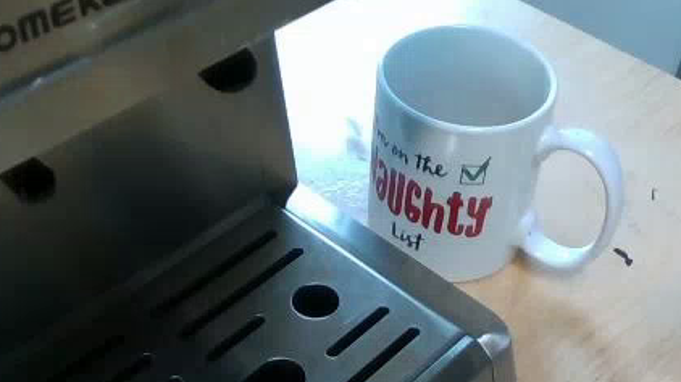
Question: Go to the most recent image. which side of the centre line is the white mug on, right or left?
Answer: Right.

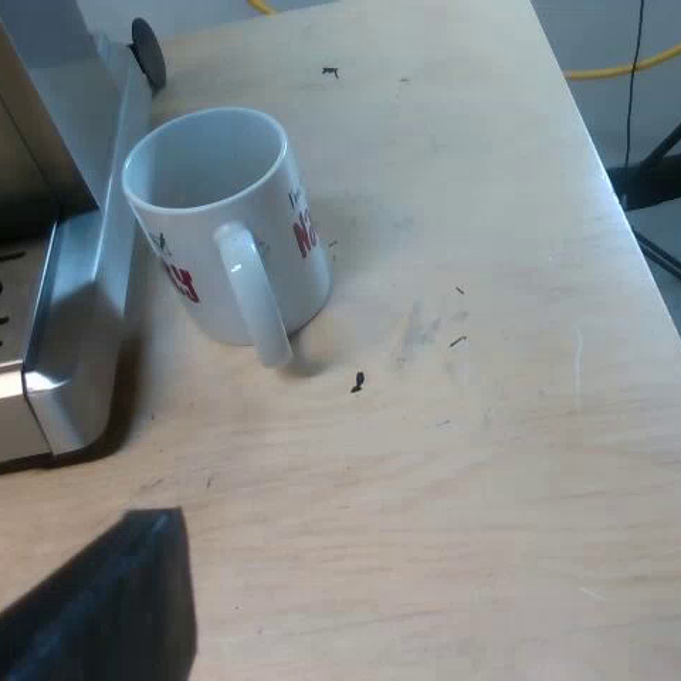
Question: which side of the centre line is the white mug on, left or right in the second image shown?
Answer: Left.

